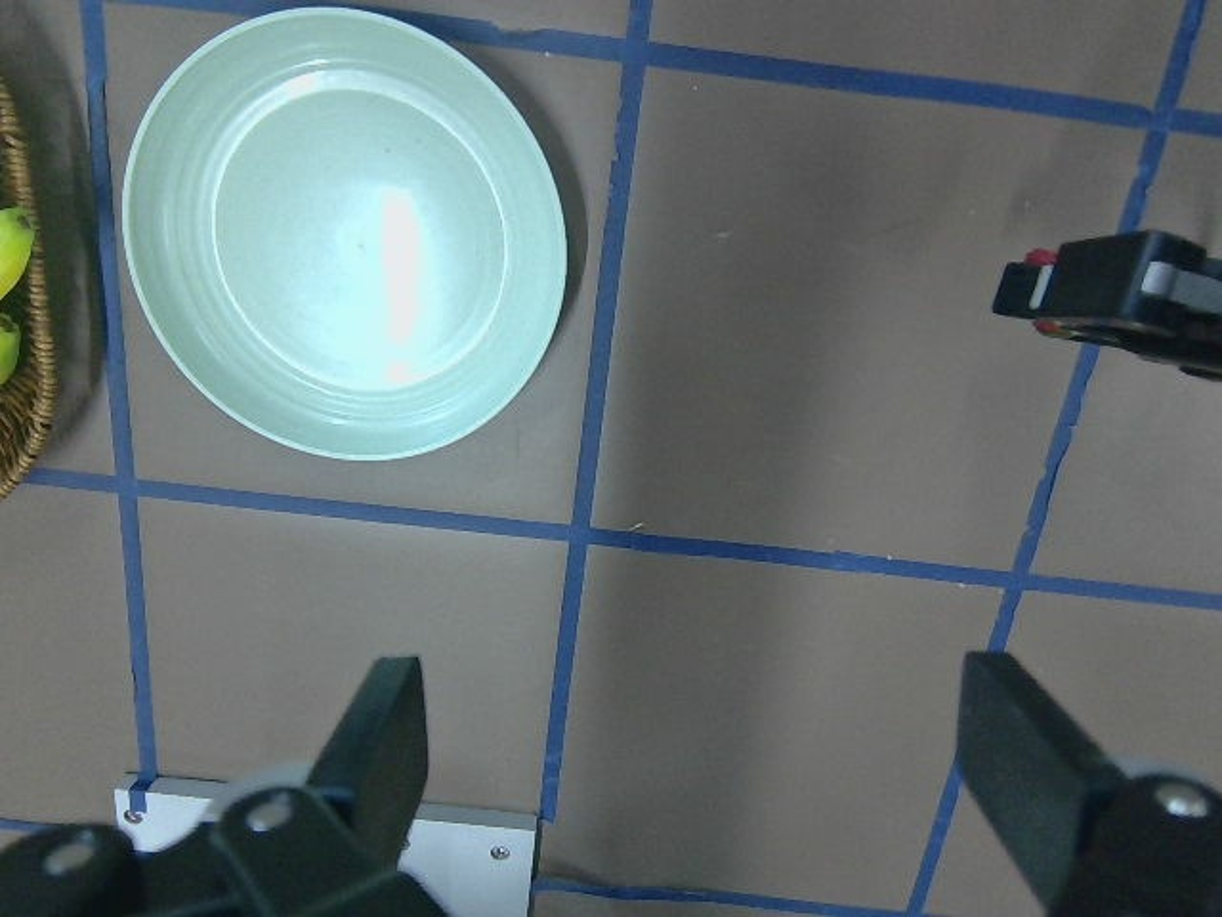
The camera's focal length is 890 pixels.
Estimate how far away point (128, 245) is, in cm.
39.5
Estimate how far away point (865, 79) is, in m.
0.39
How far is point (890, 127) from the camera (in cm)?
40.0
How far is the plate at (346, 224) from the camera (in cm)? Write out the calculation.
True size ≈ 19.5 cm
Edges: (179, 69), (509, 400)
Size in the image = √((509 − 179)² + (400 − 69)²) = 467 px
Depth = focal length × true size / size in the image = 890 × 19.5 / 467 = 37.2 cm
